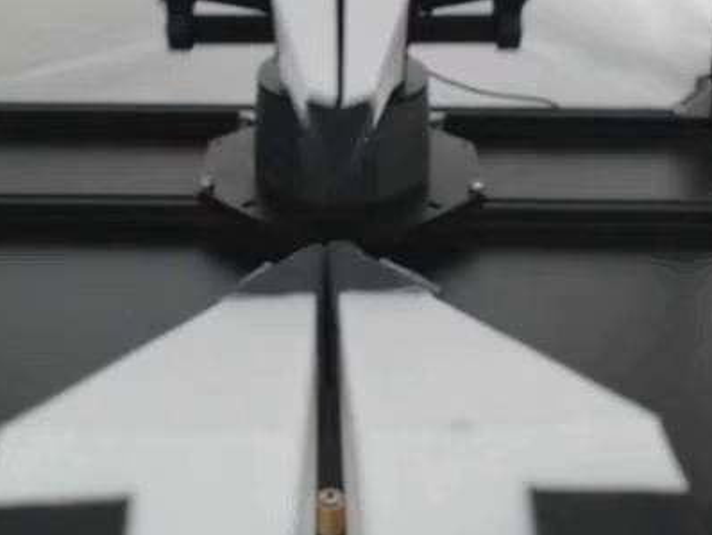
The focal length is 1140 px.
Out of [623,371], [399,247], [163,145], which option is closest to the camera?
[623,371]

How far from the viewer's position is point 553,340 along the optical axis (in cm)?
67.5

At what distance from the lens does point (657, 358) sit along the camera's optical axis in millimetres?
660

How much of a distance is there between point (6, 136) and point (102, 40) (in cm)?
11.8

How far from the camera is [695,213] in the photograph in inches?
30.63

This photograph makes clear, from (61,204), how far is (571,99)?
1.462 ft

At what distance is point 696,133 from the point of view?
919 mm

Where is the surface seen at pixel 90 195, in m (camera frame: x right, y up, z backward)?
(-0.184, 0.050, -0.789)

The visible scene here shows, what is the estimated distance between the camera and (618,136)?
36.14 inches

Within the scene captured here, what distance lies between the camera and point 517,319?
2.276 feet

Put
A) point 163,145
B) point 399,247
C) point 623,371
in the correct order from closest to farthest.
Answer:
1. point 623,371
2. point 399,247
3. point 163,145

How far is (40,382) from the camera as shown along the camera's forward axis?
64.0 centimetres

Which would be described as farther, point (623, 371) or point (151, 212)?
point (151, 212)

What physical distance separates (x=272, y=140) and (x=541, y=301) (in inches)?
8.33

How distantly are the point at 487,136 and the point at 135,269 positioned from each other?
1.065 feet

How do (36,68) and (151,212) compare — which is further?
(36,68)

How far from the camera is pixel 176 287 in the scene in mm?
720

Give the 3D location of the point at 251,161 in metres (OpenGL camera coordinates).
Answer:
(-0.076, 0.077, -0.831)

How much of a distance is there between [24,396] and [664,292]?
1.279 feet

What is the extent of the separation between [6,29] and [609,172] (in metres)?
0.509

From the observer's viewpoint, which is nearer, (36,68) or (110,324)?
(110,324)

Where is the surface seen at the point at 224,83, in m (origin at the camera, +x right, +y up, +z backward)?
(-0.114, 0.160, -0.982)

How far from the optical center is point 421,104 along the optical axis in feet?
2.508
